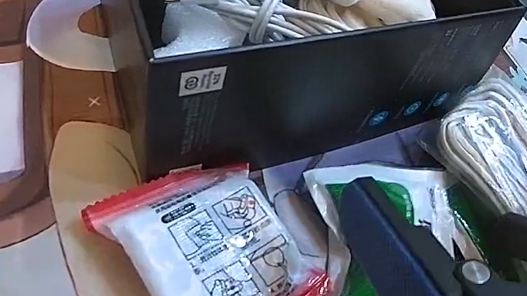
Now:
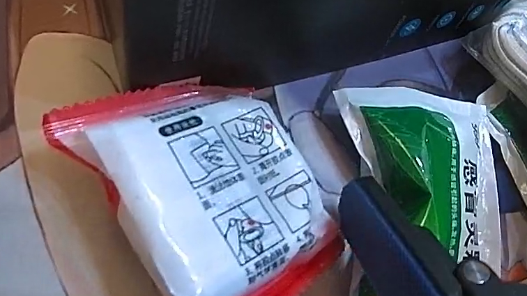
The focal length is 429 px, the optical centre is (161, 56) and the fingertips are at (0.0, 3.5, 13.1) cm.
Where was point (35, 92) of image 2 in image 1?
[66, 170]
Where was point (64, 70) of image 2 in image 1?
[91, 153]
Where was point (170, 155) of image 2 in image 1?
[170, 237]
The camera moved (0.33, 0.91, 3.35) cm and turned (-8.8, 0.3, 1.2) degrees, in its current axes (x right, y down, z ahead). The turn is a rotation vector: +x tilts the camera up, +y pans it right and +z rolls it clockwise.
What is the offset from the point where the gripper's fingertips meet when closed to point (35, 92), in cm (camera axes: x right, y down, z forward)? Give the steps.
In image 1: (66, 170)
Lens distortion: small
Corrected for the turn = (66, 170) rotated by (8.8, -0.3, -1.2) degrees = (68, 104)
Parallax in x = 68 − 35 = 33 px
Pixels from centre = 68 − 161 = -93 px
Depth = (focal length × move right − pixels from centre × move ahead) ÷ parallax = (429 × 0.33 − (-93) × 3.35) ÷ 33 = (141.57 − (-311.55)) ÷ 33 = 453.12 ÷ 33 = 13.7 cm
Right of the camera ≈ -4.2 cm
Down from the camera ≈ 1.2 cm
Offset = (right, down, depth) − fingertips = (-4.2, 1.2, 13.7) − (0.0, 3.5, 13.1) = (-4.2, -2.3, 0.6) cm
Between the fingers? no
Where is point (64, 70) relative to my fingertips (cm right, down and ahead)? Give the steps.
In image 1: (91, 153)
Lens distortion: small
Corrected for the turn = (91, 153) rotated by (8.8, -0.3, -1.2) degrees = (92, 87)
Parallax in x = 92 − 64 = 28 px
Pixels from centre = 92 − 161 = -69 px
Depth = (focal length × move right − pixels from centre × move ahead) ÷ parallax = (429 × 0.33 − (-69) × 3.35) ÷ 28 = (141.57 − (-231.15)) ÷ 28 = 372.72 ÷ 28 = 13.3 cm
Right of the camera = (x − centre x) × depth ÷ focal length = (64 − 161) × 13.3 ÷ 429 = -3.0 cm
Down from the camera = (y − centre y) × depth ÷ focal length = (70 − 56) × 13.3 ÷ 429 = 0.4 cm
Offset = (right, down, depth) − fingertips = (-3.0, 0.4, 13.3) − (0.0, 3.5, 13.1) = (-3.0, -3.1, 0.2) cm
Between the fingers? no
